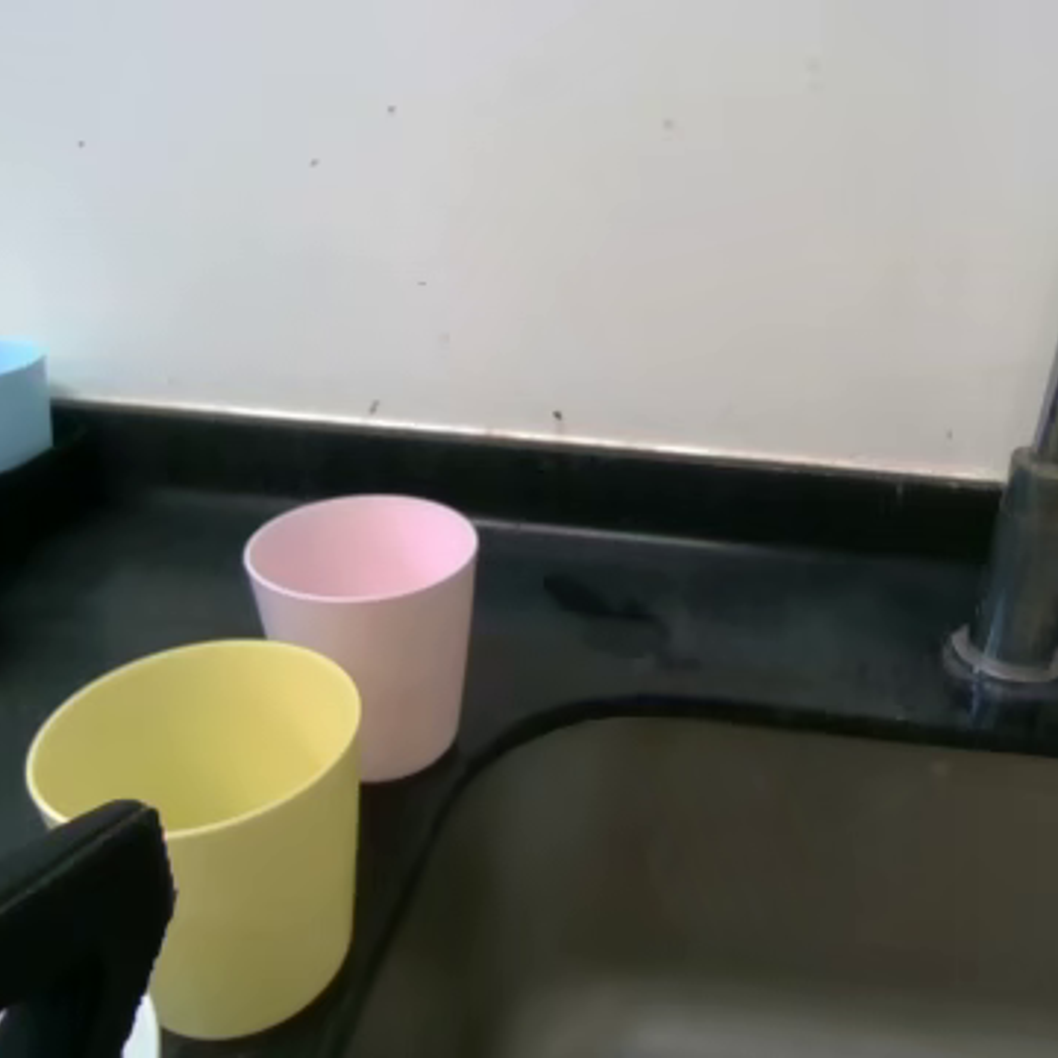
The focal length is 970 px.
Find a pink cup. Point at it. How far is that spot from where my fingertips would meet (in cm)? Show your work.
Where the fingertips would meet: pixel (637, 879), depth: about 9.7 cm
Pink cup: pixel (360, 559), depth: about 36.2 cm
Forward = object depth - fingertip depth = 36.2 - 9.7 = 26.5 cm
Right of the fingertips: about -10.3 cm
Down from the fingertips: about -2.7 cm
Distance = sqrt(forward^2 + right^2 + down^2) = sqrt(26.5^2 + (-10.3)^2 + (-2.7)^2) = 28.6 cm
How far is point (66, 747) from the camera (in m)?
0.245
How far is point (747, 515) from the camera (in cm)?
50.7
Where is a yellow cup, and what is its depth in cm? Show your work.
Position in the image: (210, 733)
Opposite edges: (145, 659), (330, 979)
Apparent size = sqrt((330 - 145)^2 + (979 - 659)^2) = 370 px
Actual size: about 10.3 cm
Depth = focal length * actual size / apparent size = 970 * 10.3 / 370 = 27.0 cm
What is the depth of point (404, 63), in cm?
44.7
